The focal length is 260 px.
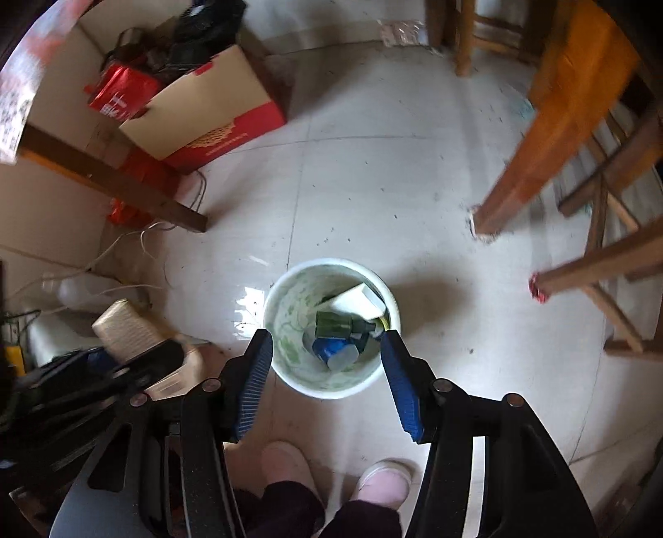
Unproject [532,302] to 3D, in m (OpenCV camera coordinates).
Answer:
(0.425, 0.059, 0.393)

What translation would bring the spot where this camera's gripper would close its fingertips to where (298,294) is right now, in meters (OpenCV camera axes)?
(-0.043, -0.004, 0.263)

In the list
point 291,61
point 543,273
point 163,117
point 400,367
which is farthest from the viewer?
point 291,61

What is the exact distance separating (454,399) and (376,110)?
0.674 m

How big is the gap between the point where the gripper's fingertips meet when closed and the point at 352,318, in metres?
0.250

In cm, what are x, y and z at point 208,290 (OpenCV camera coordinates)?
(-29.1, 4.2, 58.6)

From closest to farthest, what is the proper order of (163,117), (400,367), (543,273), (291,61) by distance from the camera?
(400,367), (543,273), (163,117), (291,61)

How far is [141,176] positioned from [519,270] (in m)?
0.966

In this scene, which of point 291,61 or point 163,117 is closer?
point 163,117

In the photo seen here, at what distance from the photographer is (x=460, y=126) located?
0.487 metres

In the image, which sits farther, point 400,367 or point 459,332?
point 459,332

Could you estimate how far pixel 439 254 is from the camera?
463 millimetres

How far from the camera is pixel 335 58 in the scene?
623 mm

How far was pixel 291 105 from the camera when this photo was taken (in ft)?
2.041

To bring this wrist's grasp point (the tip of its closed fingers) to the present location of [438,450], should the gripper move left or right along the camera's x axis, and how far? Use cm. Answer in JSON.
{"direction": "right", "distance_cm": 2.9}

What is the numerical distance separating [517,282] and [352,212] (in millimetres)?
381

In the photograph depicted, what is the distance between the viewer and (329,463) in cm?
44.5

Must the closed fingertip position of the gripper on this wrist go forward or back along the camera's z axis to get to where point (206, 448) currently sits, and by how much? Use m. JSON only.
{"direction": "back", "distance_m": 0.080}

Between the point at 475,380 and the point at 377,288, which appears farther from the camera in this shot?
the point at 475,380

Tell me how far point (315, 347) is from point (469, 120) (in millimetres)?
642

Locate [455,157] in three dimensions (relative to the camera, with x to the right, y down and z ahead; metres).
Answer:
(0.295, -0.263, 0.481)

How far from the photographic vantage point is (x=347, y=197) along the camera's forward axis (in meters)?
0.530

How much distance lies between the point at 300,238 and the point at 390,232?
0.190 meters

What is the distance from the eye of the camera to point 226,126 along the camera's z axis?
1.788 ft

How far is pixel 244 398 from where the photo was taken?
0.077 m

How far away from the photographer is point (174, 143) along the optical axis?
52.7cm

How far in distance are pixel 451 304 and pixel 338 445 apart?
1.218 feet
